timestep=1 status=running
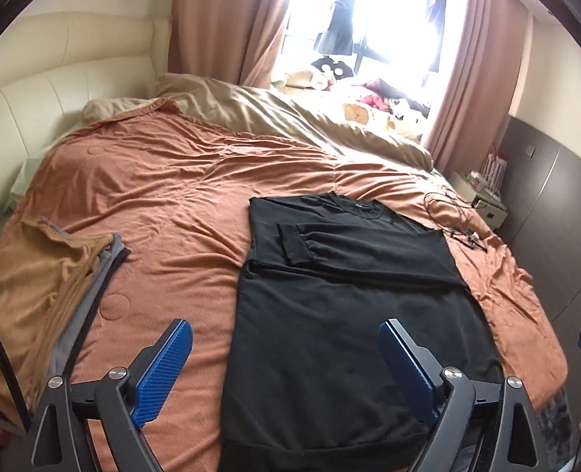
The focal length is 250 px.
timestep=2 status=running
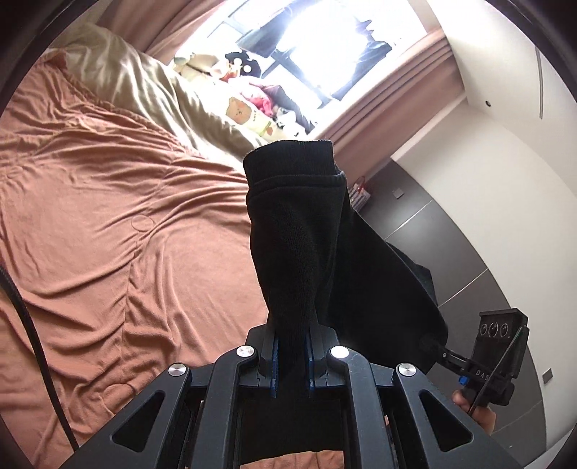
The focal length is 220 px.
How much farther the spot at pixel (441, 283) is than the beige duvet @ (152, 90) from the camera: 74cm.
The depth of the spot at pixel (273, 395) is 6cm.
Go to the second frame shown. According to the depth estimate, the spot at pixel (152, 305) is 31cm from the camera.
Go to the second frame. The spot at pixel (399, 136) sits 158cm from the camera.
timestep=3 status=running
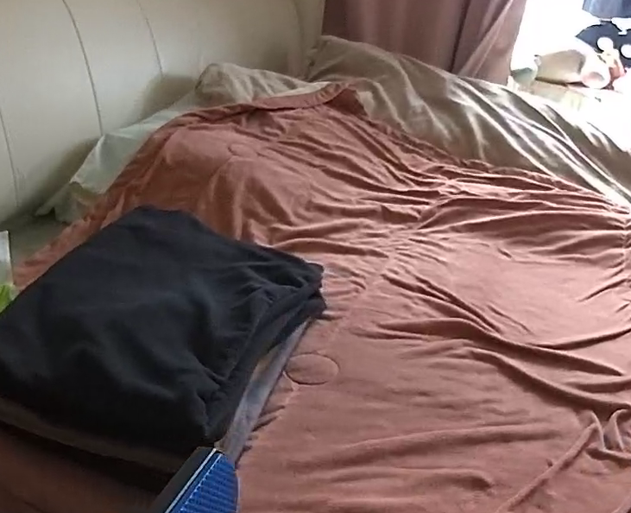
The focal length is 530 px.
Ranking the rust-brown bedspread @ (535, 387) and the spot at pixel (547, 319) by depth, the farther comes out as the spot at pixel (547, 319).
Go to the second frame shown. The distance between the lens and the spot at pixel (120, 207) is 38cm.
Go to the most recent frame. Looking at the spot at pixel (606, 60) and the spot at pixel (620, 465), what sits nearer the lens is the spot at pixel (620, 465).
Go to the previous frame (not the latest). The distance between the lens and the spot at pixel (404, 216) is 163cm.
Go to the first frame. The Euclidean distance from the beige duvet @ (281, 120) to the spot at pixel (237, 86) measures 36cm.
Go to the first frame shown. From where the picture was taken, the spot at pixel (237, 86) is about 109cm away.
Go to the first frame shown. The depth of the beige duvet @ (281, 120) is 100cm.
